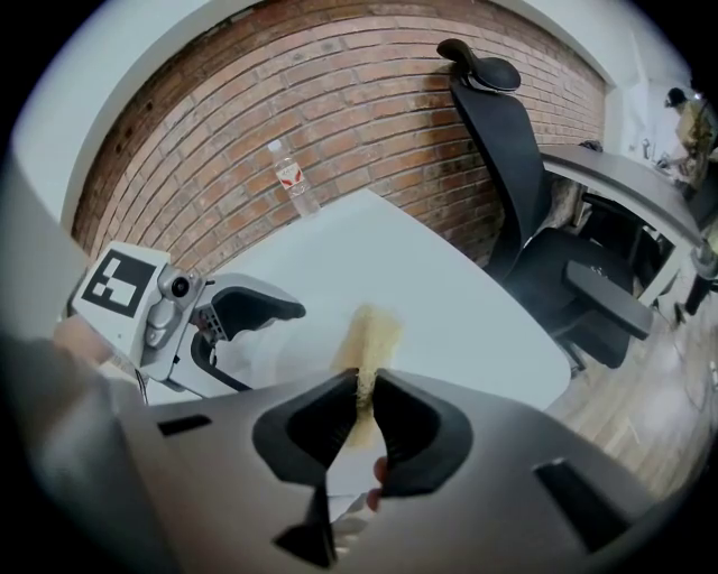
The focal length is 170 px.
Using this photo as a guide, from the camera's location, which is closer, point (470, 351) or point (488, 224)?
point (470, 351)

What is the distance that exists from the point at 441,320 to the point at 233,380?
184mm

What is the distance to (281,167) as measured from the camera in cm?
35.0

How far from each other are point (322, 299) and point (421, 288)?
120mm

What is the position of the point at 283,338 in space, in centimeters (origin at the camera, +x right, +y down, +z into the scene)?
(-9.5, 6.0, 18.0)

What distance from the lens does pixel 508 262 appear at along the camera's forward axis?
0.43 meters

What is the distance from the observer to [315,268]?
0.27m

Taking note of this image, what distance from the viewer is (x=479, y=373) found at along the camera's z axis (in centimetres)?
10.2

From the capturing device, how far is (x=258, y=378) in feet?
0.49

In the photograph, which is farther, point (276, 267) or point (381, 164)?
point (381, 164)

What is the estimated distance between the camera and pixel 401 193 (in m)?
0.54

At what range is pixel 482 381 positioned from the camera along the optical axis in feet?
0.32

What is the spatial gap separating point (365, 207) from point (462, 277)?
296mm

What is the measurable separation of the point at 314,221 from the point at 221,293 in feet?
1.17

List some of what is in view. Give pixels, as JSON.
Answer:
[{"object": "clear water bottle", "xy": [295, 181]}, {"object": "yellow sponge", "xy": [371, 333]}, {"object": "black office chair", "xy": [540, 168]}, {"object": "brick wall", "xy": [336, 101]}]

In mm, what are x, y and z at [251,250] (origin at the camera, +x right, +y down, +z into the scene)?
(-372, -119, 490)

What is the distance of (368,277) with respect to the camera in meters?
0.21

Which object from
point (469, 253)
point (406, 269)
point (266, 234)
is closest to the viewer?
point (406, 269)
